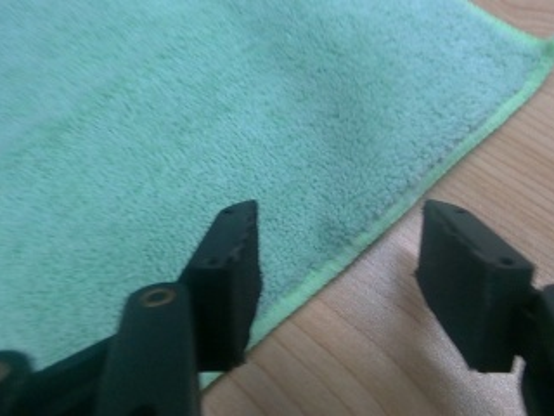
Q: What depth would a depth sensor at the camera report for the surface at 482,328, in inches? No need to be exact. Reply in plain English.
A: The image puts the surface at 482,328 at a depth of 3 inches.
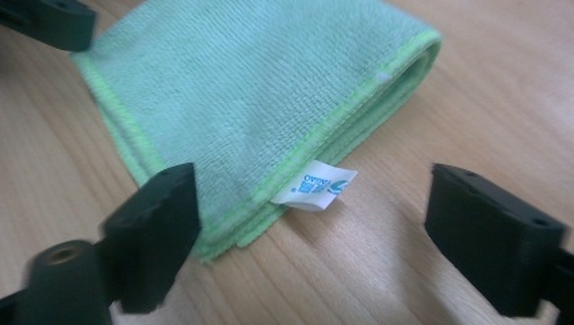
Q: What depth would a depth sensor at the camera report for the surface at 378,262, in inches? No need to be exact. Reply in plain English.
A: The image puts the surface at 378,262 at a depth of 4 inches.
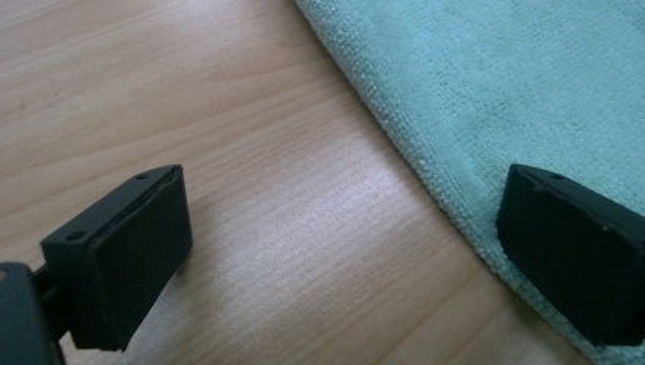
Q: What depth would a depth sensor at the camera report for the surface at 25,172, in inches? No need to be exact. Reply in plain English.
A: The image puts the surface at 25,172 at a depth of 4 inches.
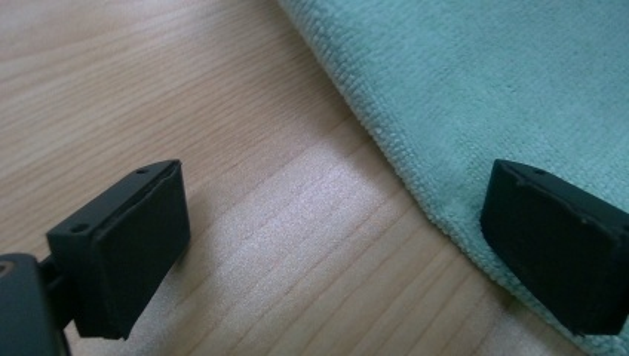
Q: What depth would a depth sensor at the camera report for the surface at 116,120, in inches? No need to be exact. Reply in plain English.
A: The image puts the surface at 116,120 at a depth of 4 inches.
